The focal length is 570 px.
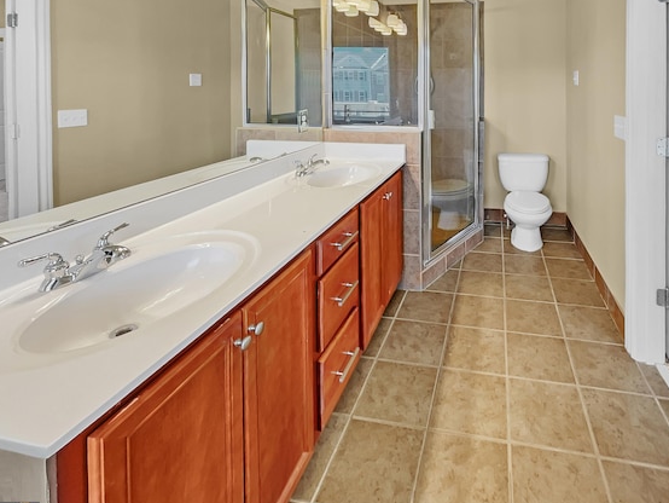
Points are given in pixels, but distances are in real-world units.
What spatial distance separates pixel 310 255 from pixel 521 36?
4.21 m

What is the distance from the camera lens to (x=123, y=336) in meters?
1.03

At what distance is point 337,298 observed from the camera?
2.09 metres

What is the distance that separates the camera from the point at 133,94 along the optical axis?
159 centimetres

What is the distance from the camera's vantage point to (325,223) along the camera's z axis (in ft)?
6.29

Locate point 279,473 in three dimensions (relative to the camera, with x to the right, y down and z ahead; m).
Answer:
(-0.15, 0.59, 1.53)

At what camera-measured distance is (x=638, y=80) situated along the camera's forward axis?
7.94 feet

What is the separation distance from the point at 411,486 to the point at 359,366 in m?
0.85

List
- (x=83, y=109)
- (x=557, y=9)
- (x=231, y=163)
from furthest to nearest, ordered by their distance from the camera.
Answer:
(x=557, y=9)
(x=231, y=163)
(x=83, y=109)

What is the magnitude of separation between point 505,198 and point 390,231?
2255 millimetres

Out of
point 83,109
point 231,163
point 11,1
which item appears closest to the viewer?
point 11,1

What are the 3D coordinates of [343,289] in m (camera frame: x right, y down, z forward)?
(0.03, 0.14, 2.18)

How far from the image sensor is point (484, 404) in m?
2.29

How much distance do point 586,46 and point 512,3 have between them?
1.45 metres

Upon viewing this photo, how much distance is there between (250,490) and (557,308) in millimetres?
2498

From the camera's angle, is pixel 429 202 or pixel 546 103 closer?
pixel 429 202

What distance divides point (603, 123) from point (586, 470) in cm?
217

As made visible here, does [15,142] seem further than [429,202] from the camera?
No

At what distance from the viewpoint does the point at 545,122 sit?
203 inches

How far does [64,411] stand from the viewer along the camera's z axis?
77 centimetres

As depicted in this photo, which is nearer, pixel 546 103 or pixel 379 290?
pixel 379 290

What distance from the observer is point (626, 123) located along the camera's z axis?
8.45ft

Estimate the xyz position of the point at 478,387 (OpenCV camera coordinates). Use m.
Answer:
(0.61, 0.58, 2.43)
